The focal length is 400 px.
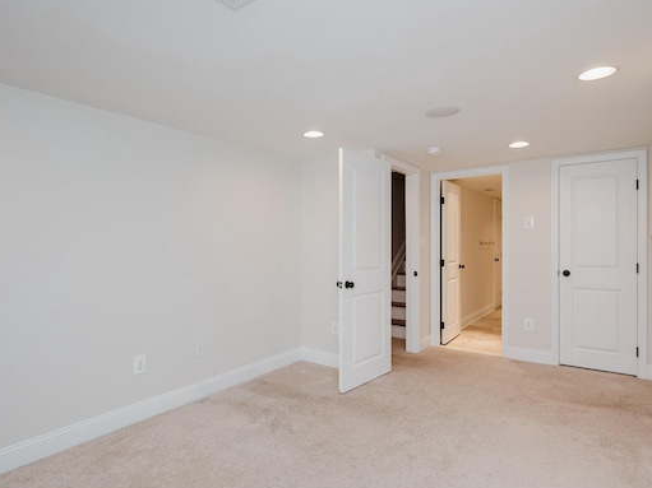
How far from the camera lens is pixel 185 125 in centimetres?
302

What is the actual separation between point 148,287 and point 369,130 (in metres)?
2.09

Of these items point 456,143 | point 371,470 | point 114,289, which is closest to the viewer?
point 371,470

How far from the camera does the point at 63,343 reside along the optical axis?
2.44 metres

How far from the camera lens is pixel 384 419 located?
9.26 ft

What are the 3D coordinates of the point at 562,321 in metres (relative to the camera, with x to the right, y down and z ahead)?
(2.42, 0.80, 4.13)

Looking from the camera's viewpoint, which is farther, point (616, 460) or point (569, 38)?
point (616, 460)

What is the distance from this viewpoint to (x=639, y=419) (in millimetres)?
2849

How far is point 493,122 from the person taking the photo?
117 inches

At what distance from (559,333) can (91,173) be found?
14.7ft

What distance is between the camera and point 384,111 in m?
2.75

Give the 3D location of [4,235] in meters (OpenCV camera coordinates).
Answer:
(-1.84, -0.05, 2.22)

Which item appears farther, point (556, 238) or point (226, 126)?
point (556, 238)

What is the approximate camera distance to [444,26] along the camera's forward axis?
66.9 inches

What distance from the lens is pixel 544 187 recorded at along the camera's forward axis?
166 inches

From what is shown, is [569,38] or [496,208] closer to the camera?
[569,38]

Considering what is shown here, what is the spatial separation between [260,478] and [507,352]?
10.7ft

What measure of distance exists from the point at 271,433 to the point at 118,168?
6.88 feet

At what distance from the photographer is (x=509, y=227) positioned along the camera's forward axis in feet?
14.4

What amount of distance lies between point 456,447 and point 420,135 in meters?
2.33

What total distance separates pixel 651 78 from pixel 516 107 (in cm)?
68

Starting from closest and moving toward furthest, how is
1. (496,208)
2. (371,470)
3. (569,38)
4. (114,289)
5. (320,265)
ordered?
1. (569,38)
2. (371,470)
3. (114,289)
4. (320,265)
5. (496,208)

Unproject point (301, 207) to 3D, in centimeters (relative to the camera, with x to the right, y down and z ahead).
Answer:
(-27, -40, 432)
